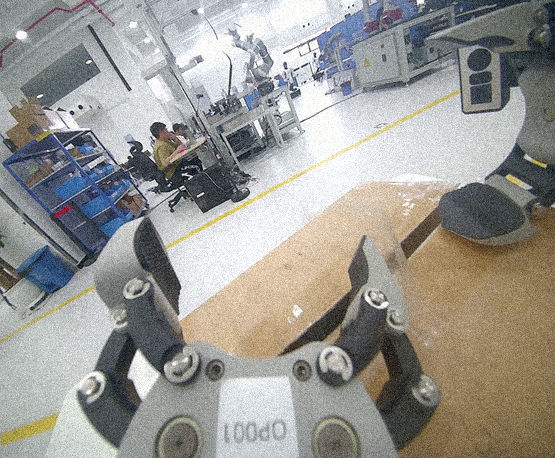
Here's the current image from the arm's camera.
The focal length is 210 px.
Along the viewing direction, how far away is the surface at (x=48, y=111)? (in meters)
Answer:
2.68
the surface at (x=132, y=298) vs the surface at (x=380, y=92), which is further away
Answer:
surface at (x=380, y=92)
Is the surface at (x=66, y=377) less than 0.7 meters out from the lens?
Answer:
no
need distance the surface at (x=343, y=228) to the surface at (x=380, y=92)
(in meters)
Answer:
4.66
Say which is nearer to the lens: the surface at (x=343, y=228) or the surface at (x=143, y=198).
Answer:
surface at (x=343, y=228)
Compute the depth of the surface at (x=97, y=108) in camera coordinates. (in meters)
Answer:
4.46
